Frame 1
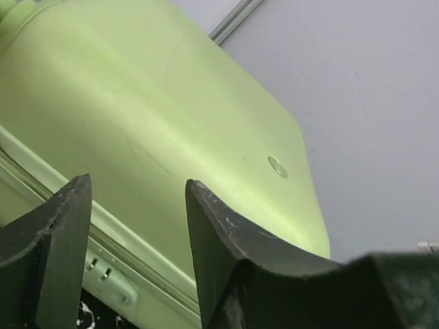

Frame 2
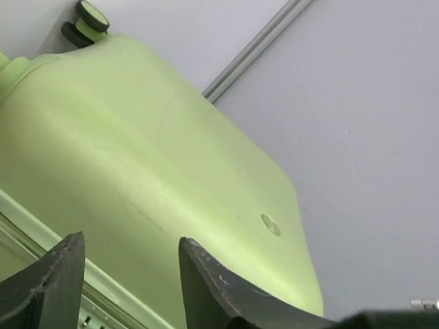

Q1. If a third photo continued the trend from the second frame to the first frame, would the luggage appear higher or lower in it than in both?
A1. Higher

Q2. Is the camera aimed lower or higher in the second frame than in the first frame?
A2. Higher

